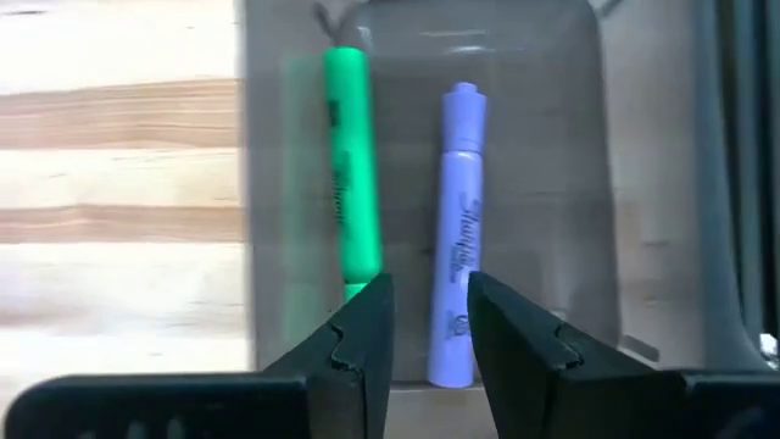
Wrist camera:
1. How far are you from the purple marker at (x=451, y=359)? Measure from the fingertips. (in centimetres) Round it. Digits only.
7
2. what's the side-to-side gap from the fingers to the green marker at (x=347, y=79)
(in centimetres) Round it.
3 left
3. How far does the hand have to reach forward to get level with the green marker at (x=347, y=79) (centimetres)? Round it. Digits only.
8
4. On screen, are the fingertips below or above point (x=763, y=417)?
above
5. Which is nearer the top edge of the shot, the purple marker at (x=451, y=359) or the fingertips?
the fingertips
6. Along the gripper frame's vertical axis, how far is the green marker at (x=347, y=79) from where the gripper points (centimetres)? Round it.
5 up
